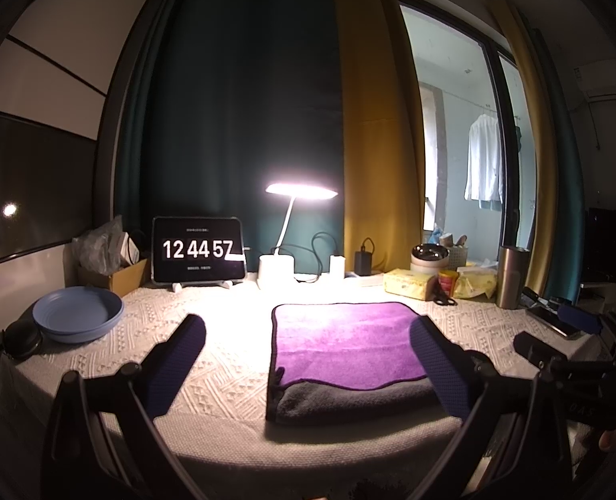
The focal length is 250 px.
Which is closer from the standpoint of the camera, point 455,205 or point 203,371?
point 203,371

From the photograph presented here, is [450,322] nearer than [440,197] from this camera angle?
Yes

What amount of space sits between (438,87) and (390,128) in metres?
2.328

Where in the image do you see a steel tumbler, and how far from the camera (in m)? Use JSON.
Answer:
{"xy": [511, 275], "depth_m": 0.439}

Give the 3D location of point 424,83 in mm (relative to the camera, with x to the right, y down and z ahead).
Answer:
(1301, -1842, 2023)

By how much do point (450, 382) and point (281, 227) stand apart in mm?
645

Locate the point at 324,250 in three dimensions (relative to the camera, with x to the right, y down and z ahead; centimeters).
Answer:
(4.9, 0.0, 72.4)

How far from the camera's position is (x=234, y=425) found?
0.632 ft

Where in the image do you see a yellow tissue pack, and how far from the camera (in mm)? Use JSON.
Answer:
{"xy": [409, 283], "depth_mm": 579}

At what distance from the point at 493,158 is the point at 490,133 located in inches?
9.19

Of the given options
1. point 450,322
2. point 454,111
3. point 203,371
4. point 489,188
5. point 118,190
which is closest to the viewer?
point 203,371

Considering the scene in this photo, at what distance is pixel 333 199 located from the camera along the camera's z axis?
70.0 centimetres

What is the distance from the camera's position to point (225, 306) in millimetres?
483

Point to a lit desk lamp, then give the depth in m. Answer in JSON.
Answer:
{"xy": [301, 191], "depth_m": 0.530}

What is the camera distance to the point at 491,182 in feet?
5.055

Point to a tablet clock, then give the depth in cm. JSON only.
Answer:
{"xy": [199, 250], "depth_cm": 59.4}

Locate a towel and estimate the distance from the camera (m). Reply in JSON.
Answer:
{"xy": [347, 345], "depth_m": 0.364}

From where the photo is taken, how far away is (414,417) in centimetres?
20.4

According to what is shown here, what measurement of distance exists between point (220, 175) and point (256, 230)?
19.1 cm

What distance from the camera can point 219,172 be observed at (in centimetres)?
64.1

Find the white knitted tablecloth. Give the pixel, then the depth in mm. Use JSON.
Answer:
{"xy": [227, 373], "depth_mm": 277}

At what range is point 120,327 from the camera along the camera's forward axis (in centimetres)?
31.7

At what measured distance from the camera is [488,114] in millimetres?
1701
